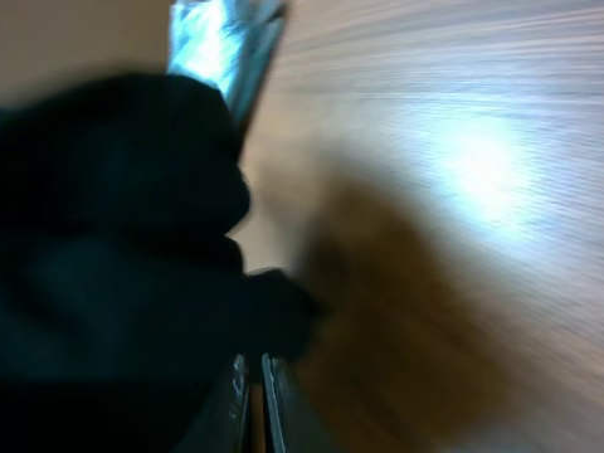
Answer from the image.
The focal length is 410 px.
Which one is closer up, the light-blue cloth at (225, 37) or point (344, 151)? point (344, 151)
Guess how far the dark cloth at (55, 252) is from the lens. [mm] 159 millimeters
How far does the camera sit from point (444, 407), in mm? 210 millimeters
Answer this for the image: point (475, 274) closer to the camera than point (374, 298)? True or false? true
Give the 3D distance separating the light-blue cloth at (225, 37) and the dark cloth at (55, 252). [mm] 369 millimeters
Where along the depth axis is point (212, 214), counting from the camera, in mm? 196 millimeters
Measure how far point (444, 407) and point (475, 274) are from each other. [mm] 68 millimeters
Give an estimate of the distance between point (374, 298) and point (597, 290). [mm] 116 millimeters
